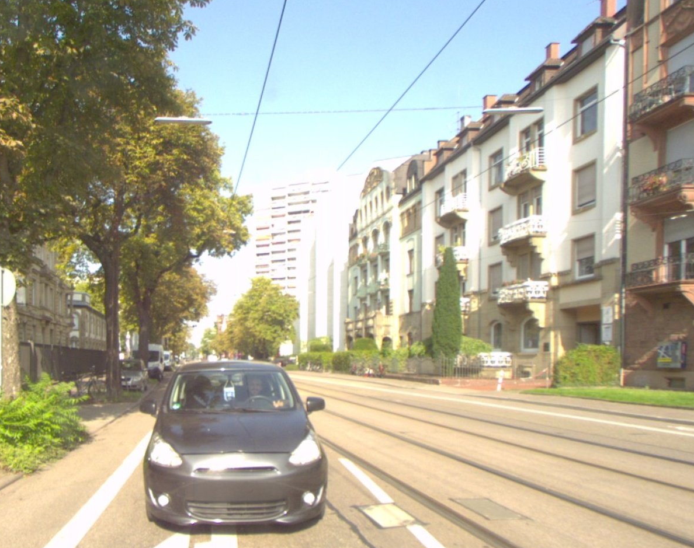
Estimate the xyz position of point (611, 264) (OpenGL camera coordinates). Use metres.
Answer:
(11.07, 0.09, -28.80)

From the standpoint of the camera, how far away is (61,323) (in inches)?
1843

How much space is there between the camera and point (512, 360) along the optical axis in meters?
34.8

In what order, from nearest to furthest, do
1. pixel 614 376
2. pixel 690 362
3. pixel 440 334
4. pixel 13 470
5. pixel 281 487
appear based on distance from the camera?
1. pixel 281 487
2. pixel 13 470
3. pixel 690 362
4. pixel 614 376
5. pixel 440 334

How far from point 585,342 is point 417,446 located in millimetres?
24298

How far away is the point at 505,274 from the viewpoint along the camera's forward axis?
1462 inches

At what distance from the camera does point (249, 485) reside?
406 centimetres

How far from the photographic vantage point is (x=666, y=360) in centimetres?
2547

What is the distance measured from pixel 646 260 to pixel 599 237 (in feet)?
9.92

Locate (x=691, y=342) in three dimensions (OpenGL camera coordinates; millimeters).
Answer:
(12427, -2957, -24923)

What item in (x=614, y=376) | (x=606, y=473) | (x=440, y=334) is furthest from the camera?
(x=440, y=334)

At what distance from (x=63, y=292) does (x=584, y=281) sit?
43.1m

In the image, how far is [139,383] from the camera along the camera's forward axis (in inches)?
808

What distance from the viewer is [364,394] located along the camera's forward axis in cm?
2268

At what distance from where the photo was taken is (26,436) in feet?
22.4

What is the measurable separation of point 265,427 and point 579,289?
1108 inches

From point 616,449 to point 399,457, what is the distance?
14.2ft

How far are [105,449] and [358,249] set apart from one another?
56558 mm

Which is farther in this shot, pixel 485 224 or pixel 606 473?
pixel 485 224

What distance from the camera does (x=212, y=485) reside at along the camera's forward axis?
12.8ft

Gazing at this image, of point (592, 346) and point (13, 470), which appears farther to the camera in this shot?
point (592, 346)

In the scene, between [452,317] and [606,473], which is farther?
[452,317]

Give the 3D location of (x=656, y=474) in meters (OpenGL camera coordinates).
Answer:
(3.97, -2.80, -8.35)
